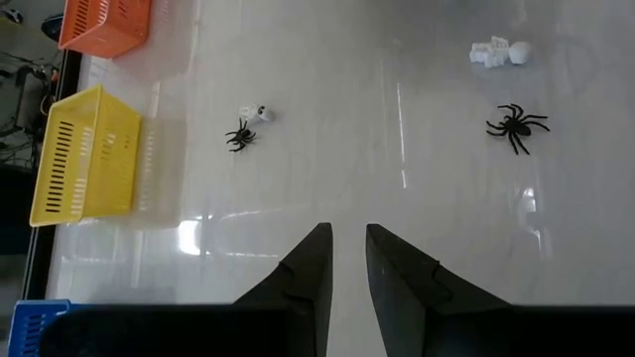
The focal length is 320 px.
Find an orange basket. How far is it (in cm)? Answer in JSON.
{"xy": [104, 28], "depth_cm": 38.7}
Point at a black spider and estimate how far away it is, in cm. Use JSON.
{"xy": [514, 127], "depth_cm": 19.9}
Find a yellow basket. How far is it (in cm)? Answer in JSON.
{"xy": [75, 149], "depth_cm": 41.7}
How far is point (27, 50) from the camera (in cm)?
296.1
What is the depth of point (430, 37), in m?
0.237
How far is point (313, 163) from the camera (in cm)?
26.7
